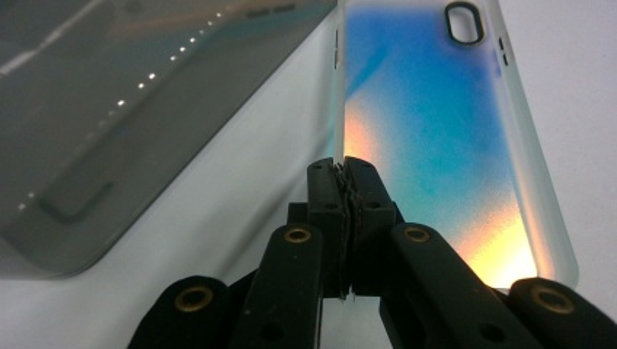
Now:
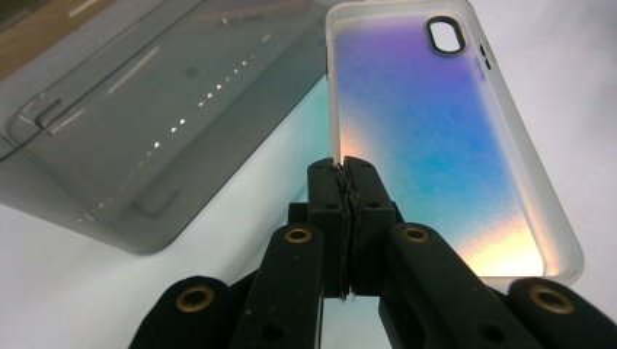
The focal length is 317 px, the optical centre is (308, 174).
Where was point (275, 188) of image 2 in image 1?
[251, 180]
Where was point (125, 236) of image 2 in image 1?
[29, 251]
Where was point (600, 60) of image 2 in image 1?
out of view
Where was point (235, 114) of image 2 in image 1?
[193, 71]
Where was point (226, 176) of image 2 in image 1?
[179, 163]
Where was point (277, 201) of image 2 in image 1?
[253, 199]
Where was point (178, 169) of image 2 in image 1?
[110, 150]
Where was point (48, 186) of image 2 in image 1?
out of view
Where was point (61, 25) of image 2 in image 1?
out of view
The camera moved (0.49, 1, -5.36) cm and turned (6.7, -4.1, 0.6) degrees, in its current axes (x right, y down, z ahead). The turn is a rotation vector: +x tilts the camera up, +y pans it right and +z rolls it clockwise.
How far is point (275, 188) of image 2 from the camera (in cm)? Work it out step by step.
In image 1: (251, 180)
Lens distortion: small
With the camera's turn undone = (251, 180) rotated by (-6.7, 4.1, -0.6) degrees = (274, 218)
Parallax in y = 218 - 188 = 30 px
Pixels from centre = 218 - 174 = 44 px
Depth = (focal length · move down - pixels from centre · move ahead) / parallax = (317 · 1 - 44 · (-5.36)) / 30 = (317 - (-235.84)) / 30 = 552.84 / 30 = 18.4 cm
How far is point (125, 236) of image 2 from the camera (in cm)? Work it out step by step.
In image 1: (29, 251)
Lens distortion: small
With the camera's turn undone = (29, 251) rotated by (-6.7, 4.1, -0.6) degrees = (59, 289)
Parallax in x = 59 - 125 = -66 px
Pixels from centre = 59 - 308 = -249 px
Depth = (focal length · move right - pixels from centre · move ahead) / parallax = (317 · 0.49 - (-249) · (-5.36)) / (-66) = (155.33 - 1334.64) / (-66) = -1179.31 / (-66) = 17.9 cm
